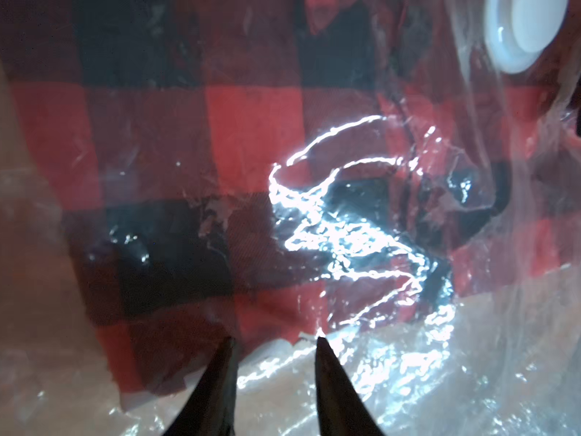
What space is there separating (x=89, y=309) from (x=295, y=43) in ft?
0.440

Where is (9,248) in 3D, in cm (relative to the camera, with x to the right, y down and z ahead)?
(-10.7, 1.1, 8.5)

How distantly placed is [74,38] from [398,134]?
0.435ft

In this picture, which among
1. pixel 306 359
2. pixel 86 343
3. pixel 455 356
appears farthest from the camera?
pixel 455 356

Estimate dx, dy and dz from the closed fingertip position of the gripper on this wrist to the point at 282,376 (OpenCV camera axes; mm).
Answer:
(2, 33, 39)

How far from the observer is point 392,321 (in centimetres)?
15.6

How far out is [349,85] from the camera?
105 mm

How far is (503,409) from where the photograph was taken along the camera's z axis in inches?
8.23

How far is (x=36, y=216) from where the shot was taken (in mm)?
85

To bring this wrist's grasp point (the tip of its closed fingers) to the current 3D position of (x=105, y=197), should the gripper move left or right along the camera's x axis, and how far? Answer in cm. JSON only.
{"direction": "left", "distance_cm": 6.5}

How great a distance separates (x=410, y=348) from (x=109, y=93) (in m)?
0.204

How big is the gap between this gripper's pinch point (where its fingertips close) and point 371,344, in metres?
0.083

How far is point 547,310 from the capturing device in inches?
8.58

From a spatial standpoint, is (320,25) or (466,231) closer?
(320,25)

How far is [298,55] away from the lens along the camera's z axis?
0.323 feet

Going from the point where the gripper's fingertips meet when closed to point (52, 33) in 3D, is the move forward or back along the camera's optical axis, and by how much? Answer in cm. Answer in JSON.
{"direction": "back", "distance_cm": 1.9}

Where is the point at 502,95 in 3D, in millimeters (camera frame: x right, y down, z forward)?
(124, -68, 152)

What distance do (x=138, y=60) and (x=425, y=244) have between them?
15.9cm

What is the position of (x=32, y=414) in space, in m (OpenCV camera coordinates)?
(-0.106, 0.075, 0.094)

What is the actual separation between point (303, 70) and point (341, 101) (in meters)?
0.020

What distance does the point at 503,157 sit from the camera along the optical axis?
15.9cm

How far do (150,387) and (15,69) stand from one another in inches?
5.09

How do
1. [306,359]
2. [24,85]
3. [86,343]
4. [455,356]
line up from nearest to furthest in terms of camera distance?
[24,85] < [86,343] < [306,359] < [455,356]

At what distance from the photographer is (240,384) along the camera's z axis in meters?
0.126

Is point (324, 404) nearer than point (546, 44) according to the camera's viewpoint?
Yes

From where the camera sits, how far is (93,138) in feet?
0.276

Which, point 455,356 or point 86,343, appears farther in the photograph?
point 455,356
